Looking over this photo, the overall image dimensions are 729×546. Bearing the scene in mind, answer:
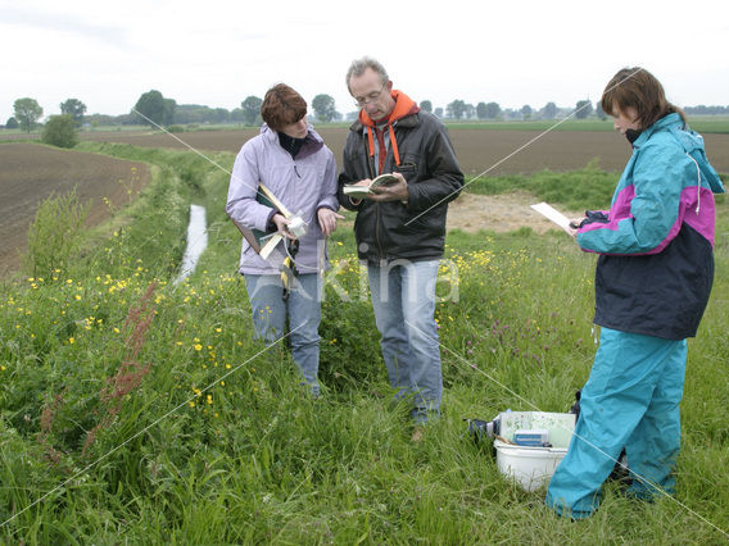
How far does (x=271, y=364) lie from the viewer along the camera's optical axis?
3111mm

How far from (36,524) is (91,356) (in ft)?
2.76

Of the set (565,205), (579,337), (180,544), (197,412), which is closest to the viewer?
(180,544)

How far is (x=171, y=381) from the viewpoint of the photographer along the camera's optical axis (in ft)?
8.75

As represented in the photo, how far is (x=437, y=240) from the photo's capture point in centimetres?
303

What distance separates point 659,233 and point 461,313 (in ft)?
8.02

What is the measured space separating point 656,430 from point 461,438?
0.83m

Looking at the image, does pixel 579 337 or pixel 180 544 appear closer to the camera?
pixel 180 544

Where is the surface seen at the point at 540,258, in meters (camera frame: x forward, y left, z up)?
(6.88, -2.05, 0.17)

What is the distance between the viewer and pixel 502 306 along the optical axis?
4.54 meters

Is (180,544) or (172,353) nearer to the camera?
(180,544)

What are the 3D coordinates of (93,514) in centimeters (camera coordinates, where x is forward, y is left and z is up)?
(199, 92, -82)

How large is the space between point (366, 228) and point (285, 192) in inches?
18.8

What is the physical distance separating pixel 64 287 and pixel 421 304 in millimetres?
2548

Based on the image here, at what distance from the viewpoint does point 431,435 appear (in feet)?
9.27

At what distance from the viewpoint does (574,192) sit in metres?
17.6

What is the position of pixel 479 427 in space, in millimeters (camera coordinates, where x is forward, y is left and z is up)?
(2785, -541, -729)

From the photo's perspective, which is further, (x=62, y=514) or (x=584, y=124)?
(x=584, y=124)

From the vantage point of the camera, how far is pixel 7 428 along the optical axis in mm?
2277

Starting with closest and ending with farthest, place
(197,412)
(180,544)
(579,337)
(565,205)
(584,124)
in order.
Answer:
(180,544) → (197,412) → (579,337) → (565,205) → (584,124)

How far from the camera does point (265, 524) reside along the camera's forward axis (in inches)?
82.4

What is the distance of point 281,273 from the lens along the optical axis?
122 inches

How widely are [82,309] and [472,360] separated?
239 cm
